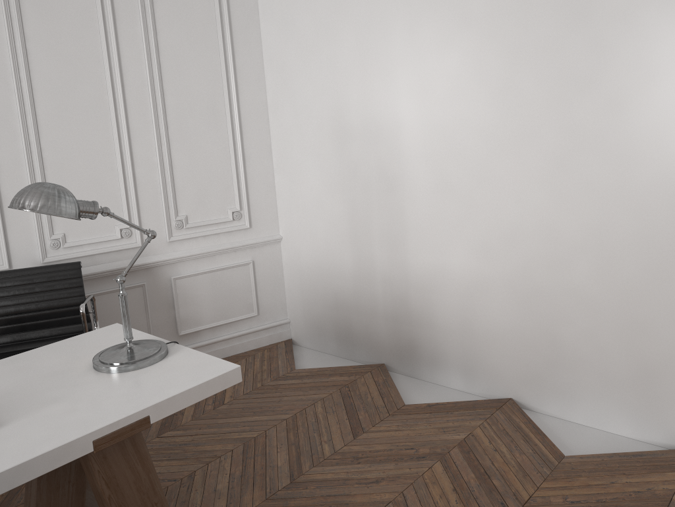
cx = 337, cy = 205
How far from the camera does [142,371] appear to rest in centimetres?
207

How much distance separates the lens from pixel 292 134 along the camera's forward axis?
13.3 ft

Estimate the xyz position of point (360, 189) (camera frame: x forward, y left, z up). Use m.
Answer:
(3.72, -0.15, 0.11)

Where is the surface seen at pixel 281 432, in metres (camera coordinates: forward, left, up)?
(3.05, 0.29, -1.18)

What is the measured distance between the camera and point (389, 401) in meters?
3.29

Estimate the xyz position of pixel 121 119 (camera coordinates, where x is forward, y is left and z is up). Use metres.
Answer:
(3.66, 1.36, 0.54)

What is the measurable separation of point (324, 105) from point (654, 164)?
1997mm

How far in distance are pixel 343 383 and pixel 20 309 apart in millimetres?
1872

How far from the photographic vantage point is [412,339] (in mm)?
3621

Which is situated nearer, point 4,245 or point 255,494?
point 255,494

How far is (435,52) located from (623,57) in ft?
3.22

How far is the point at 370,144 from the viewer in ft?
11.8

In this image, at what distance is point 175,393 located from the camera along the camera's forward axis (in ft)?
6.13

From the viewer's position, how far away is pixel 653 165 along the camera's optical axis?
101 inches

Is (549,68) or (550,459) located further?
(549,68)

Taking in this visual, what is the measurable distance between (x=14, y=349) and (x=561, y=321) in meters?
2.87

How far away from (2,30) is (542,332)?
340cm

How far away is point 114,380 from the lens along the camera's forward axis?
2.01 metres

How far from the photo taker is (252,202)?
4.18 metres

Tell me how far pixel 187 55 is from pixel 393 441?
2.69 m

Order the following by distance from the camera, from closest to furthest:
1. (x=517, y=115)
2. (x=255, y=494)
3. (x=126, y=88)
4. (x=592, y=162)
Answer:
(x=255, y=494)
(x=592, y=162)
(x=517, y=115)
(x=126, y=88)

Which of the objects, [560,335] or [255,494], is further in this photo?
[560,335]

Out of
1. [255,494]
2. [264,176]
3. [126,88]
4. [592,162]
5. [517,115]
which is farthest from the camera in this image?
[264,176]
